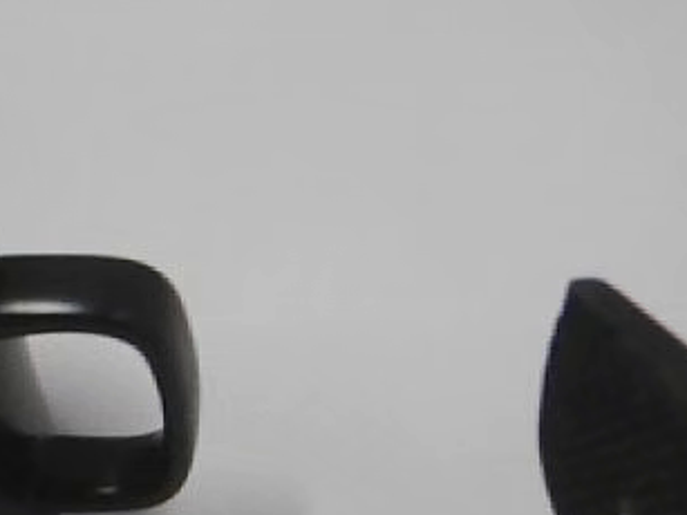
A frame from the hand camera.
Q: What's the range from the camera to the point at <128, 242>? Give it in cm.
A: Approx. 27.2 cm
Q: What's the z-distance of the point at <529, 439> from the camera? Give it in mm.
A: Approx. 239 mm
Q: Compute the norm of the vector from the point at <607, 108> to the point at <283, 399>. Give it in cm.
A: Approx. 13.6 cm
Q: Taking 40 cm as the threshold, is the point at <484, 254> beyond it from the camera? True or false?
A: False
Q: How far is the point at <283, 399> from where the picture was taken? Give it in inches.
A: Approx. 9.5 in
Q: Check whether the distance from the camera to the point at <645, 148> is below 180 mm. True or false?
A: False
